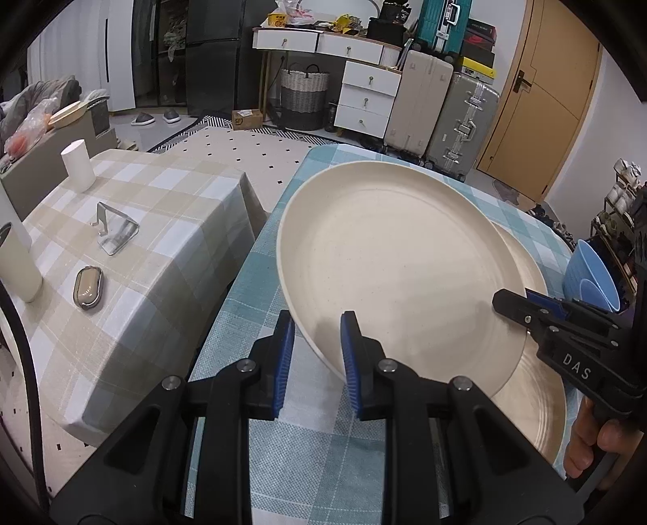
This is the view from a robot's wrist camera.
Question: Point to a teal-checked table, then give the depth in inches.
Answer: (x=251, y=275), 11.0 inches

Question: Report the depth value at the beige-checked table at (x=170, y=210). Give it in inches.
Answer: 18.9

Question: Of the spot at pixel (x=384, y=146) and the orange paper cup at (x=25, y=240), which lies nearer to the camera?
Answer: Not found

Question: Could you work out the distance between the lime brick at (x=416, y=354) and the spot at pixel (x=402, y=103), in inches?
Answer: Lime brick not visible

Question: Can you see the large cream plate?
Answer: Yes

